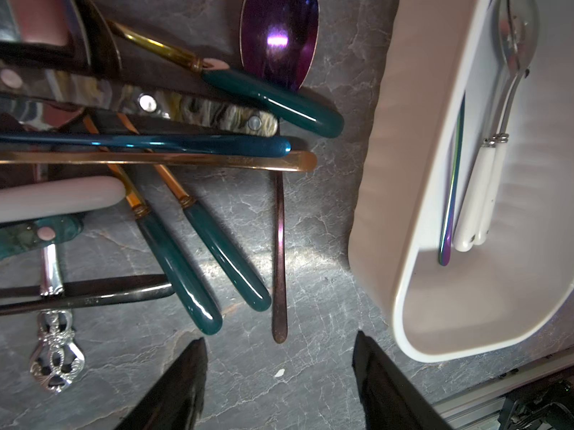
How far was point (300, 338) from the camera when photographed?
7.65 inches

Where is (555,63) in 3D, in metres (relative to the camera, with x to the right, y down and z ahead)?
(0.194, -0.103, 0.178)

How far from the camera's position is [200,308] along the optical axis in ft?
0.474

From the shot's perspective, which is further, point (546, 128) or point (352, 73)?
point (546, 128)

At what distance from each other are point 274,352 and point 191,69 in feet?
0.607

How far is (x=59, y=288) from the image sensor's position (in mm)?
124

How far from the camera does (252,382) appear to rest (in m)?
0.191

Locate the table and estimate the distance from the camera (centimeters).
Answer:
[312,298], 18.7 centimeters

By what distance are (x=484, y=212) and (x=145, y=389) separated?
284 mm

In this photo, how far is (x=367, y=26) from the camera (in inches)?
5.59

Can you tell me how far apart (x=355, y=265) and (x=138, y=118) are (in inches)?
5.84

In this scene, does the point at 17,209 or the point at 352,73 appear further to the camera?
the point at 352,73

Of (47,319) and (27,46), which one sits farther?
(47,319)

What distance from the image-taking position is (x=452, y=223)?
0.206m

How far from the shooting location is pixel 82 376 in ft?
0.477

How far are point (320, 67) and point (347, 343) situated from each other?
20.3cm

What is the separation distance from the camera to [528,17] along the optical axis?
0.543ft

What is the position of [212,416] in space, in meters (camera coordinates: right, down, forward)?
(-0.058, 0.147, 0.188)
